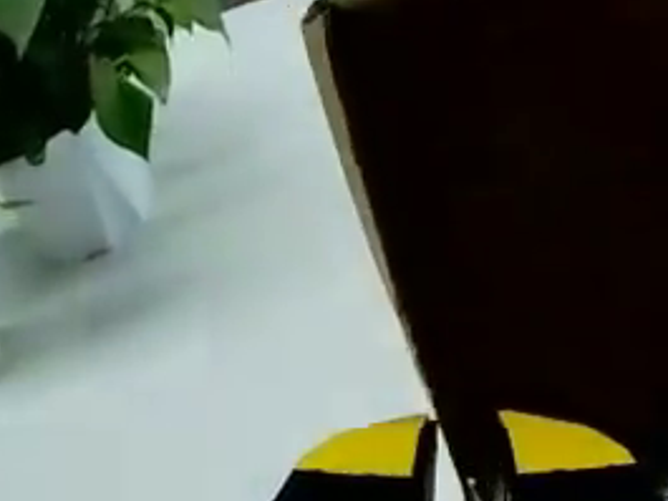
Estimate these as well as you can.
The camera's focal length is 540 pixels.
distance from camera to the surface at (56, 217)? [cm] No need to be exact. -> ~43 cm
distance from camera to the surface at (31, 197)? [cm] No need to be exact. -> ~40 cm
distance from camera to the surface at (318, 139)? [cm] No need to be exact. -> ~51 cm
